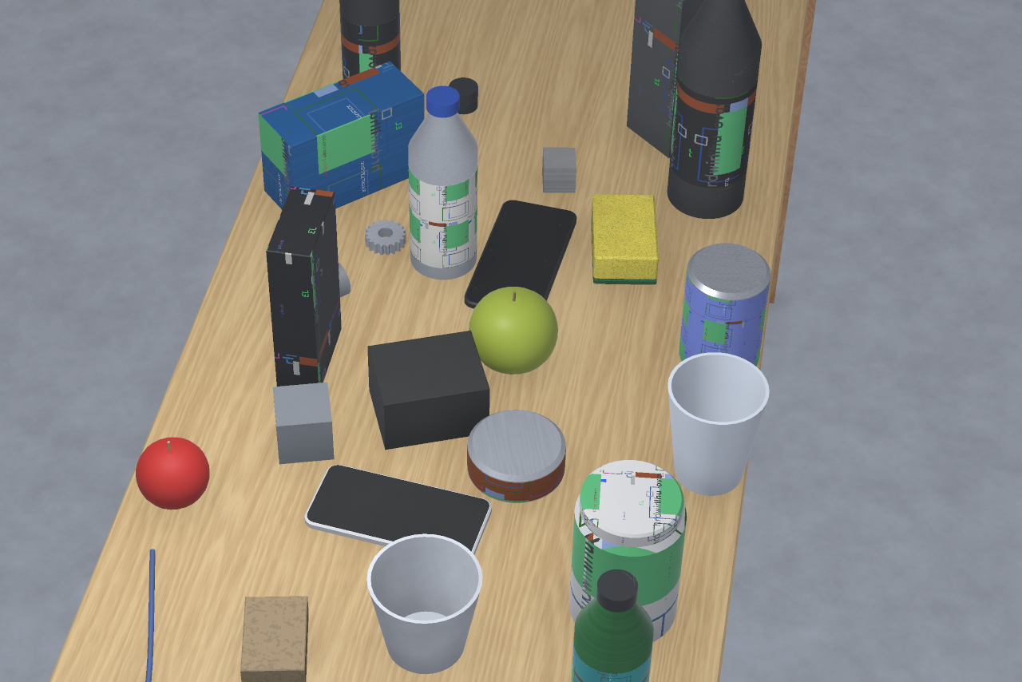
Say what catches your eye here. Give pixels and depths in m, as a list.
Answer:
- cube (303, 422): 1.881 m
- bottle (443, 190): 2.007 m

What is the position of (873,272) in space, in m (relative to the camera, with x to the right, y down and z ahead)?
(0.524, -0.099, 3.178)

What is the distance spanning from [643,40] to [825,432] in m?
0.94

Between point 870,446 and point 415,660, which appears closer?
point 415,660

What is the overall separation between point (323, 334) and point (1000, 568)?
118.1cm

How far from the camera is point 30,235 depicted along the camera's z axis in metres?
3.20

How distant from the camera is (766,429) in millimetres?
2951

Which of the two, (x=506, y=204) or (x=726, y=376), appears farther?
(x=506, y=204)

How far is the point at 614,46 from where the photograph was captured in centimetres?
235.3

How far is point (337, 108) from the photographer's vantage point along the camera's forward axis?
2.11 meters

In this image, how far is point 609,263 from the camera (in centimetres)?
206.4

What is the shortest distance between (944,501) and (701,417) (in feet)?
3.42

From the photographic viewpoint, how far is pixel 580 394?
77.89 inches

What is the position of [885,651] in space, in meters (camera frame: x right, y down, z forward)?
(0.459, 0.380, 2.686)

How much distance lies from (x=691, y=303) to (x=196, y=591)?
50.3 cm

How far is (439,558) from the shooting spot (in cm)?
175.9

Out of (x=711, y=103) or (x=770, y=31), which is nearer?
(x=711, y=103)

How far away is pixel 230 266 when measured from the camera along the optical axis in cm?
209.3
